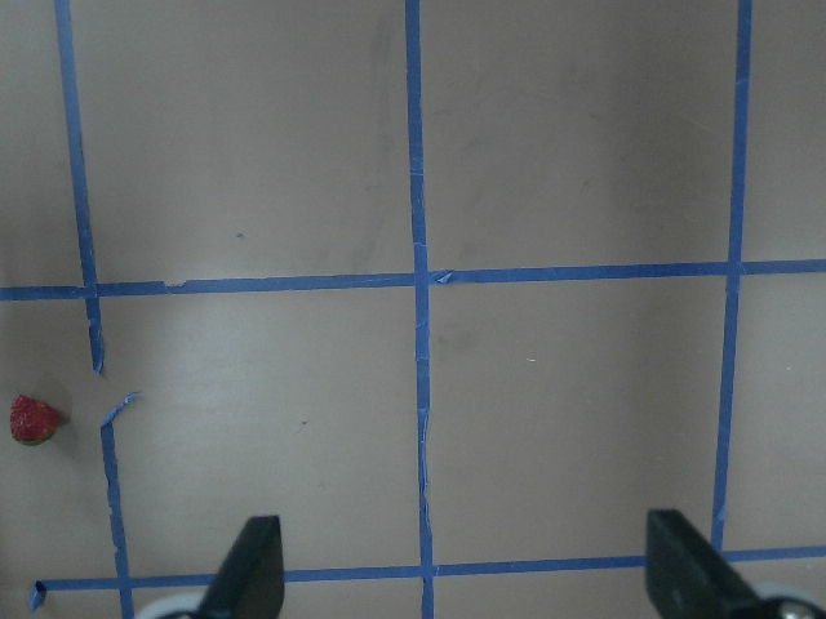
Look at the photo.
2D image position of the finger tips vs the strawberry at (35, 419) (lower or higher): lower
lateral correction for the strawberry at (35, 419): left
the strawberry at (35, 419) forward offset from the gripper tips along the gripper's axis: 26.1 centimeters
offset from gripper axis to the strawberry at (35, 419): left: 28.7 centimeters, down: 4.7 centimeters
